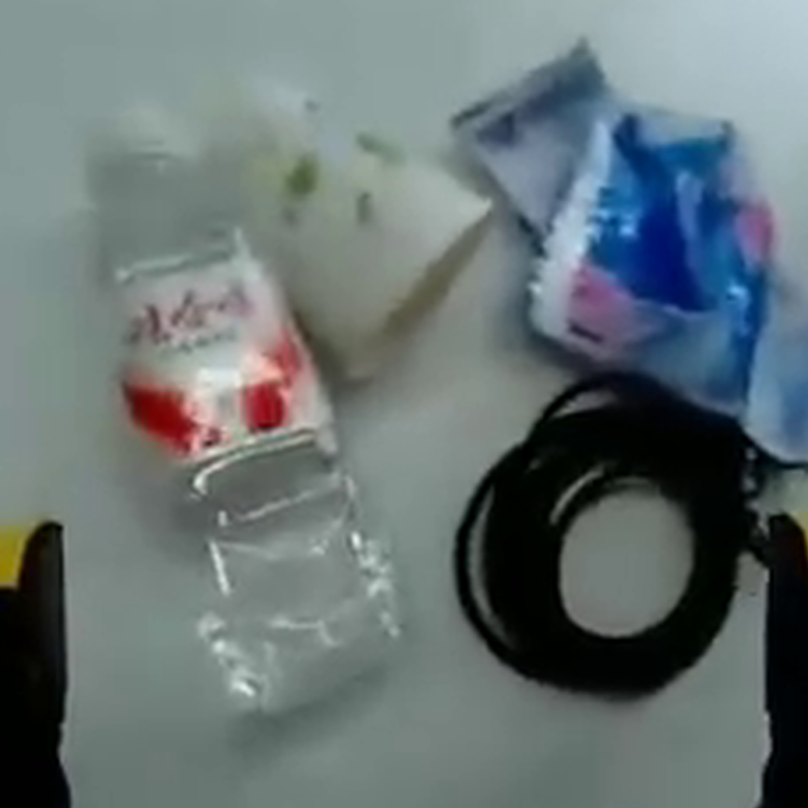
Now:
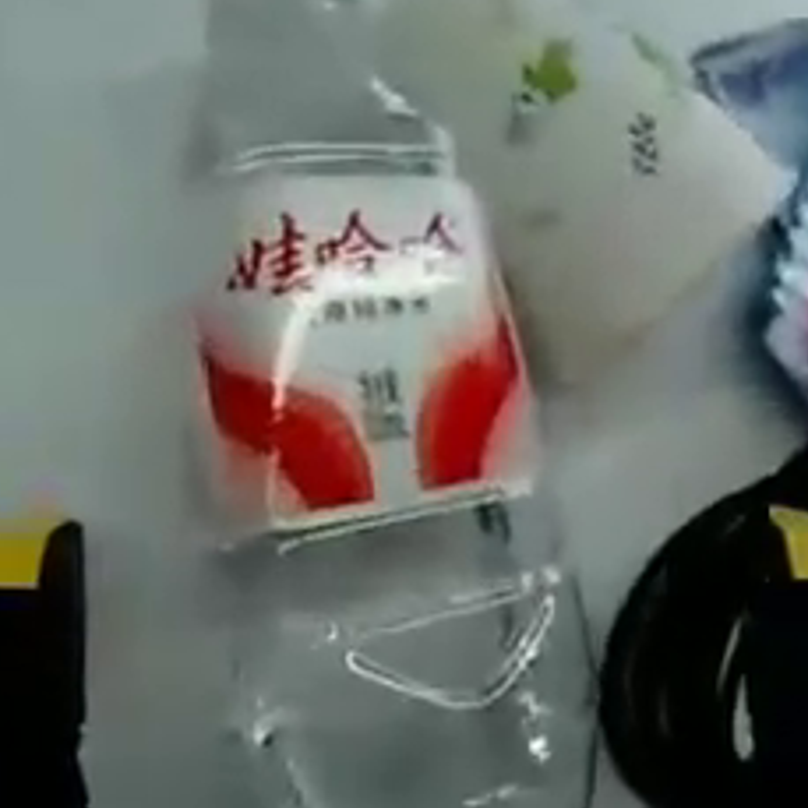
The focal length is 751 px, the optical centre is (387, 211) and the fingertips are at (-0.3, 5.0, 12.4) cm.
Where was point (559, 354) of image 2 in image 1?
[344, 358]
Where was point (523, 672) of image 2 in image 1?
[369, 573]
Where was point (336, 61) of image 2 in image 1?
[171, 198]
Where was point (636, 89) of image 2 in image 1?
[359, 175]
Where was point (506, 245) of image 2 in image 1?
[293, 293]
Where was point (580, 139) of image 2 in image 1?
[327, 216]
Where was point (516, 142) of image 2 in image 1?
[291, 225]
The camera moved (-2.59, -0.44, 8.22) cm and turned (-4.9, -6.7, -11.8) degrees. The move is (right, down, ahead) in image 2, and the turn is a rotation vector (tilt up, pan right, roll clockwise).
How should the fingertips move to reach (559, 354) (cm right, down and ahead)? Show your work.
In image 1: (344, 358)
Lens distortion: small
Corrected for the turn = (344, 358) rotated by (4.9, 6.7, 11.8) degrees = (409, 290)
Shift in x = 409 - 559 = -150 px
Pixels from centre = 409 - 387 = 22 px
Depth = (focal length * move right - pixels from centre * move ahead) / shift = (751 * (-2.59) - 22 * 8.22) / (-150) = (-1945.09 - 180.84) / (-150) = -2125.93 / (-150) = 14.2 cm
Right of the camera = (x - centre x) * depth / focal length = (559 - 387) * 14.2 / 751 = 3.3 cm
Down from the camera = (y - centre y) * depth / focal length = (354 - 211) * 14.2 / 751 = 2.7 cm
Offset = (right, down, depth) - fingertips = (3.3, 2.7, 14.2) - (-0.3, 5.0, 12.4) = (3.6, -2.3, 1.8) cm
Between the fingers? no
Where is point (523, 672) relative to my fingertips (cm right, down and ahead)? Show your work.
In image 1: (369, 573)
Lens distortion: too large to triangulate
Depth by eye ≈ 13.9 cm
Right of the camera ≈ 3.0 cm
Down from the camera ≈ 10.0 cm
Offset = (right, down, depth) - fingertips = (3.0, 10.0, 13.9) - (-0.3, 5.0, 12.4) = (3.3, 5.0, 1.5) cm
Between the fingers? no
